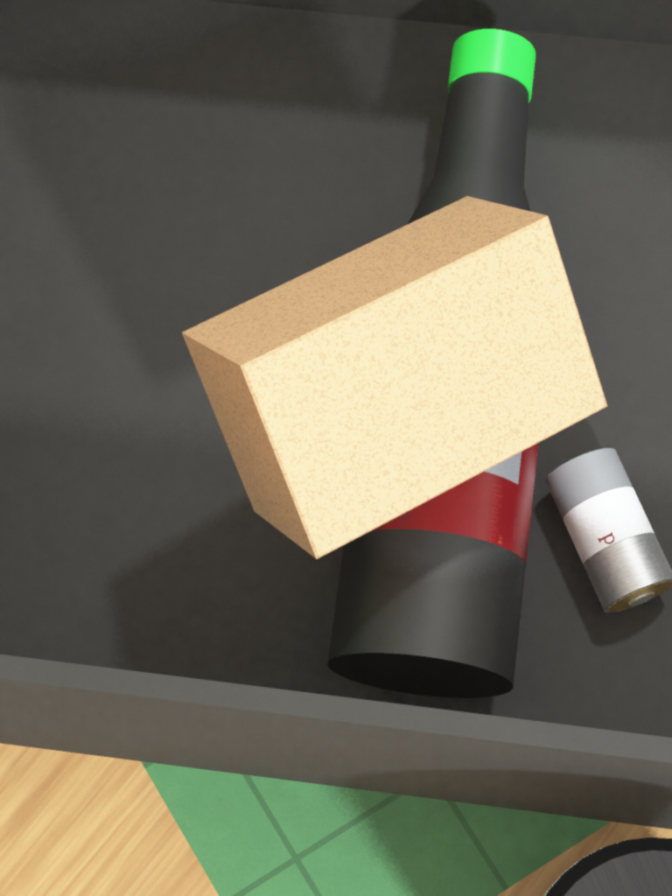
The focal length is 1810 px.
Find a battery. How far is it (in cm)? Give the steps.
Position in the image: (610, 530)
Edges: (577, 457), (643, 602)
Apparent size = sqrt((643 - 577)**2 + (602 - 457)**2) = 159 px
Actual size ~ 5.3 cm
Distance from the camera = focal length * actual size / apparent size = 1810 * 5.3 / 159 = 60.3 cm
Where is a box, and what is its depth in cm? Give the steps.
Position in the image: (397, 370)
Edges: (231, 454), (570, 292)
Apparent size = sqrt((570 - 231)**2 + (454 - 292)**2) = 376 px
Actual size ~ 11.3 cm
Distance from the camera = focal length * actual size / apparent size = 1810 * 11.3 / 376 = 54.4 cm
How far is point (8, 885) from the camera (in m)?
0.59
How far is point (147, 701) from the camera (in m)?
0.50
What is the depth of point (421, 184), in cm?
67.1
